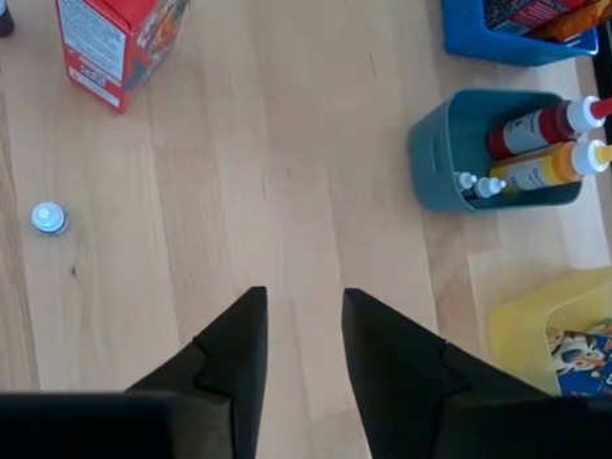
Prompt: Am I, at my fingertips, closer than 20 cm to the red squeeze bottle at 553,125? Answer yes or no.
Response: No.

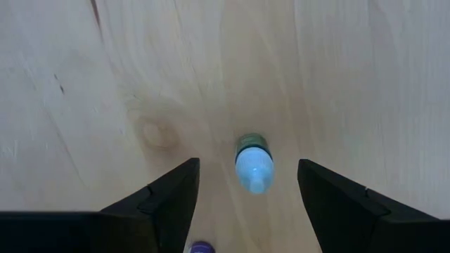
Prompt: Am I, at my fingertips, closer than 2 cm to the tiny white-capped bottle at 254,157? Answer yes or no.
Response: Yes.

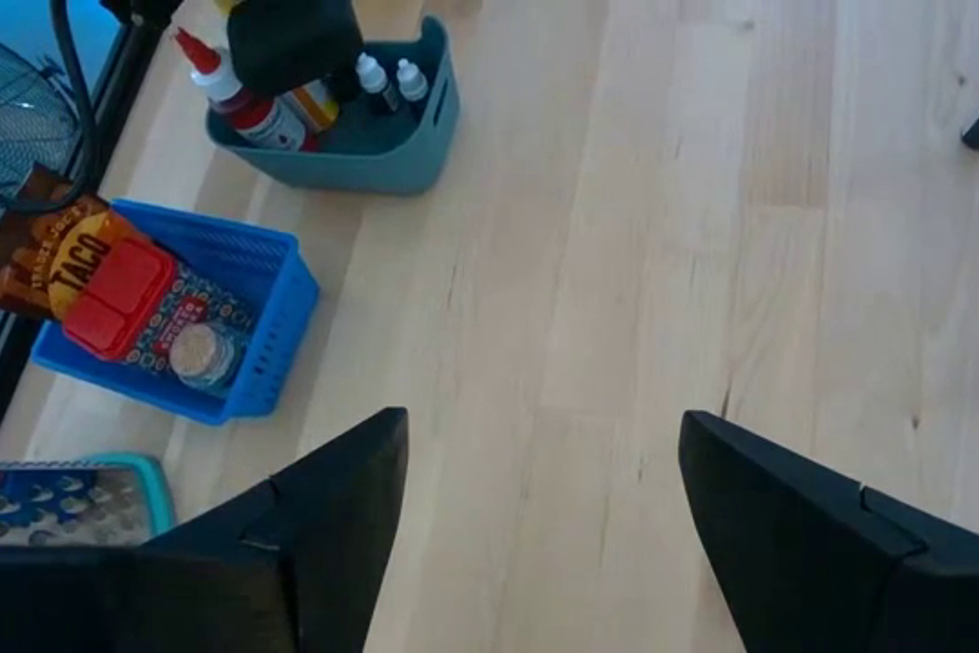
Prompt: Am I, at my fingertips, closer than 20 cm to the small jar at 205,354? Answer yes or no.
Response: No.

